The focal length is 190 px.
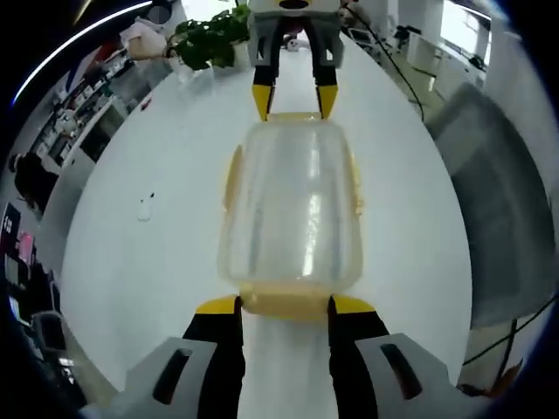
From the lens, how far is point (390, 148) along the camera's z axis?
0.938 ft

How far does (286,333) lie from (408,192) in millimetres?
267

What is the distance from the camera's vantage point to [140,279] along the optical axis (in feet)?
0.770

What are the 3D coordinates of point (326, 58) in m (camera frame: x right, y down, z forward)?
(0.043, -0.155, 0.140)

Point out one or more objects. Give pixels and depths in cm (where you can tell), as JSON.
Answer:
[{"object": "container", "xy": [293, 205], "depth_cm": 21.6}, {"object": "end latch", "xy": [284, 303], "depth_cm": 11.2}, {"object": "side latches", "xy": [232, 175]}, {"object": "white table", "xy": [131, 262], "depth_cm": 25.1}]

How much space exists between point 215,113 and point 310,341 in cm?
50.4

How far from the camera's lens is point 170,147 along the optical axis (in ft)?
1.224

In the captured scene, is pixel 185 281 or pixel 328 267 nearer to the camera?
pixel 328 267

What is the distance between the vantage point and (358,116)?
0.332 m

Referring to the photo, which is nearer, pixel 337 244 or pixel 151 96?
pixel 337 244

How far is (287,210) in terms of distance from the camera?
214mm

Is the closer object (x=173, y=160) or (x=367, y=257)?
(x=367, y=257)

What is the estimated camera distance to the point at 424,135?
29.3 cm

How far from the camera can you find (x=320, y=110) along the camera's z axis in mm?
185

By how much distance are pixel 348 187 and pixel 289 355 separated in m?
0.220

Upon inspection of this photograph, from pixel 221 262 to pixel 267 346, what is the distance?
0.422 ft

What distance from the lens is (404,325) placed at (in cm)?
16.5

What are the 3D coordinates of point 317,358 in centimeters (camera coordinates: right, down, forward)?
(4.0, 17.8, 16.6)
